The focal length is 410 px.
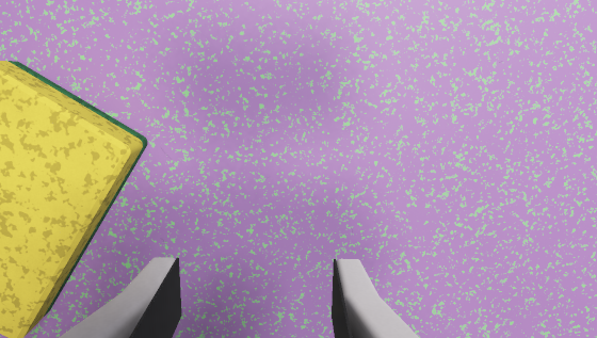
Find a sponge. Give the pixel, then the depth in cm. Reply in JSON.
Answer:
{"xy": [7, 197], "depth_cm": 17.2}

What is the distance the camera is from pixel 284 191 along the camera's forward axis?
0.202 meters

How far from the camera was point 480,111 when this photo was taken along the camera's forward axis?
0.644 ft

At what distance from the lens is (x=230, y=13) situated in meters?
0.182

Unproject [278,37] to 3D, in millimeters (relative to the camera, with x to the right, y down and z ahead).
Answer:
(-9, -60, 185)

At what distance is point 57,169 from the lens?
17.0cm

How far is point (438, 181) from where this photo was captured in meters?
0.204

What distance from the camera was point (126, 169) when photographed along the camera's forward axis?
0.181 meters

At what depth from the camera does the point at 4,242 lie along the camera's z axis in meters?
0.177

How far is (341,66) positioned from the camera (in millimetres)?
189
